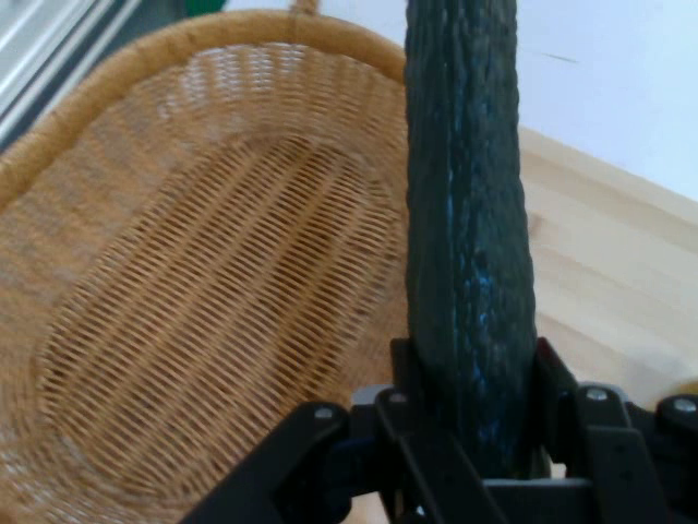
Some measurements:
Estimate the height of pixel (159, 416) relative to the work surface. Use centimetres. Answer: about 2.3 cm
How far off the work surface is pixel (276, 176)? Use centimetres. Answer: about 2.5 cm
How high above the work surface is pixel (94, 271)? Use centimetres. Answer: about 3.2 cm
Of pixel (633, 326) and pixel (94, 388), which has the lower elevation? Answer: pixel (633, 326)
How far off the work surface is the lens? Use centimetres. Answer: about 38.2 cm
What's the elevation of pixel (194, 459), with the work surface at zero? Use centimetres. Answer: about 2.1 cm
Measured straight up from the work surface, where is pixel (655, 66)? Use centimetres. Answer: about 0.0 cm
